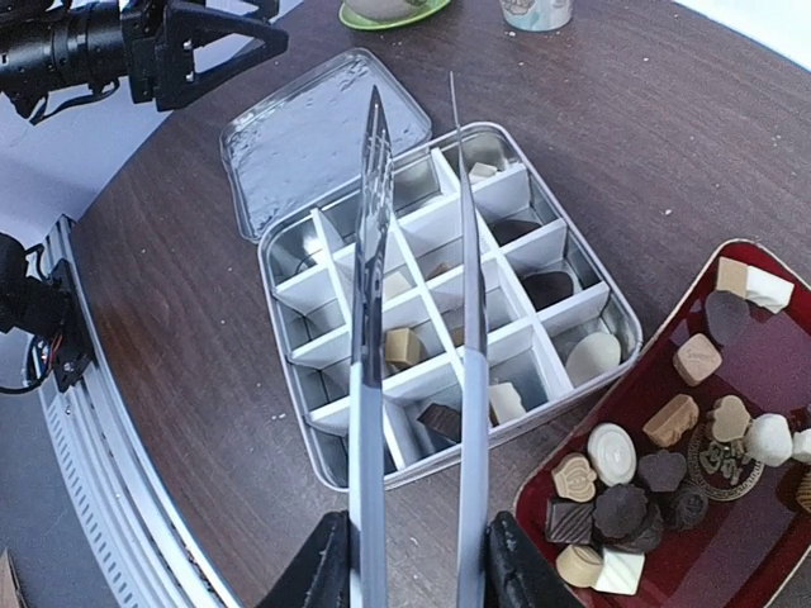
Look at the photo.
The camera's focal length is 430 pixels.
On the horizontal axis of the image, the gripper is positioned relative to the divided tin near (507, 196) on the left.
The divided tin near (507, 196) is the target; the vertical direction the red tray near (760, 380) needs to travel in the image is up.
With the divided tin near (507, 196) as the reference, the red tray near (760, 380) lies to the right in the picture.
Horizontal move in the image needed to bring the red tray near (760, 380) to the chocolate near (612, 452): left.
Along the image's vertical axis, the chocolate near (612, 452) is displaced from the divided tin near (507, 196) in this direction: down.
